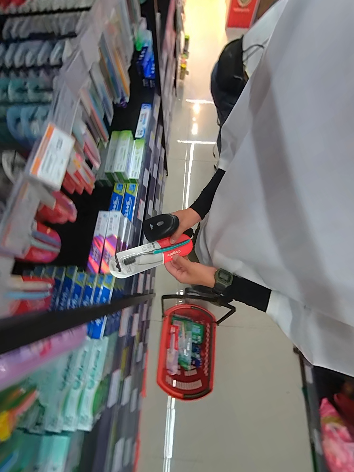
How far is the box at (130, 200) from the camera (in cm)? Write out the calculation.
Edge pixels: (136, 183), (129, 220)
Physical size across the line of sight ≈ 16.6 cm
Size in pixels = √((136 − 129)² + (220 − 183)²) = 38 px
Focal length ≈ 170 px
Depth = focal length × physical size / size in pixels = 170 × 16.6 / 38 = 74.3 cm
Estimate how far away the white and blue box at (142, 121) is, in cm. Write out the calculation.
Edge pixels: (147, 103), (139, 138)
Physical size across the line of sight ≈ 18.4 cm
Size in pixels = √((147 − 139)² + (138 − 103)²) = 36 px
Depth = focal length × physical size / size in pixels = 170 × 18.4 / 36 = 86.9 cm
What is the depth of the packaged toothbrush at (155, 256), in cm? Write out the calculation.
Edge pixels: (109, 269), (192, 242)
Physical size across the line of sight ≈ 22.7 cm
Size in pixels = √((192 − 109)² + (269 − 242)²) = 87 px
Depth = focal length × physical size / size in pixels = 170 × 22.7 / 87 = 44.4 cm
